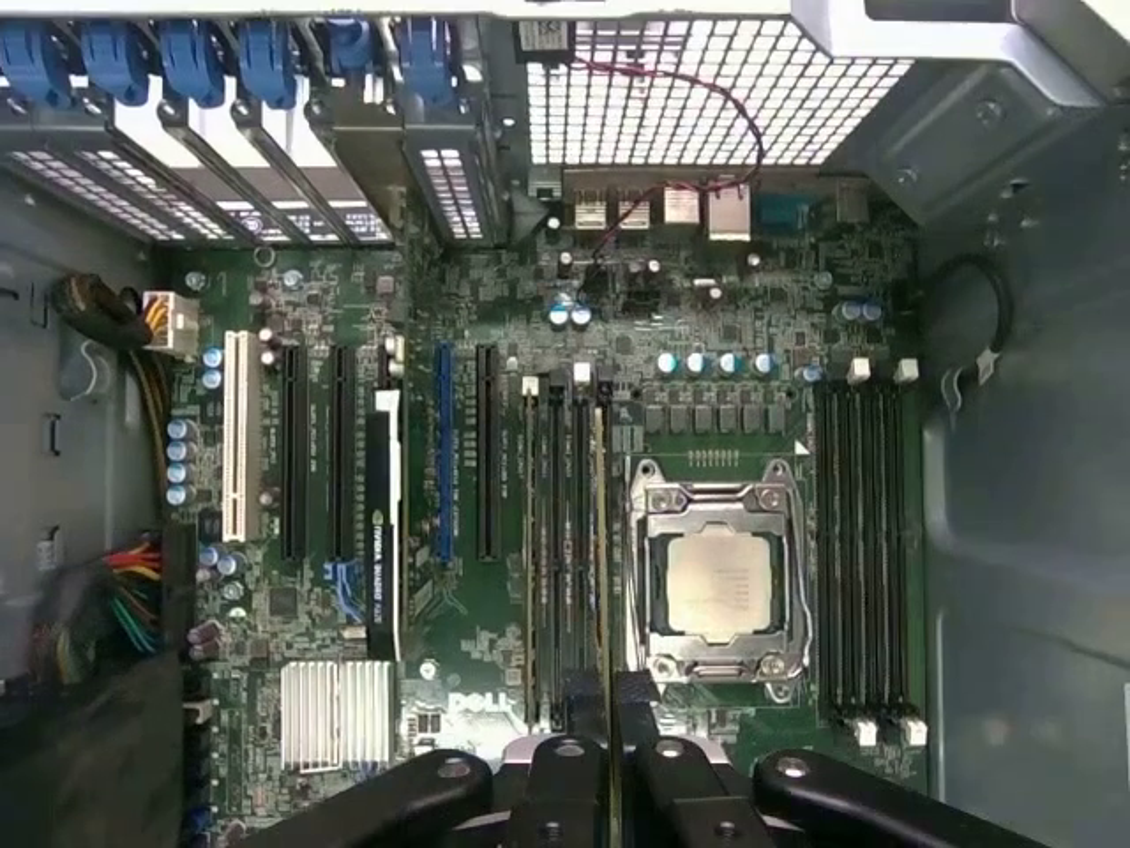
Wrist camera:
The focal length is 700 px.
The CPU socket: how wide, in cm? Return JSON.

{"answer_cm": 7.4}

